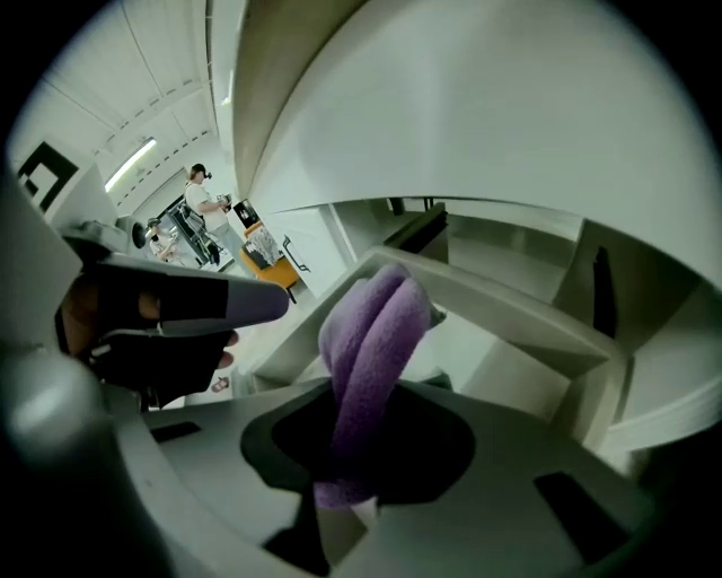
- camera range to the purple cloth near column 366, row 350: 7.9 cm
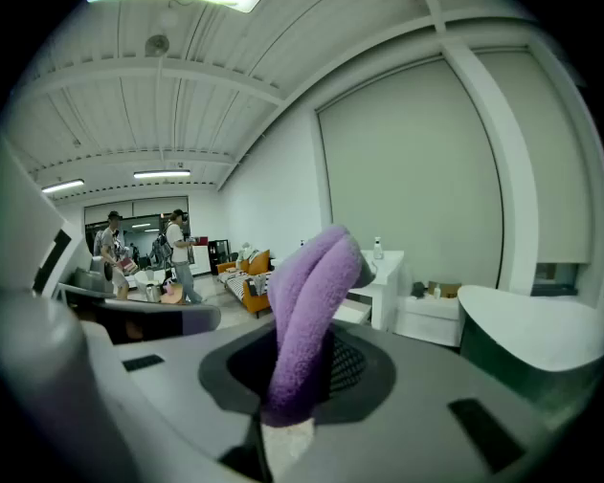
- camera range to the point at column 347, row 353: 6.4 cm
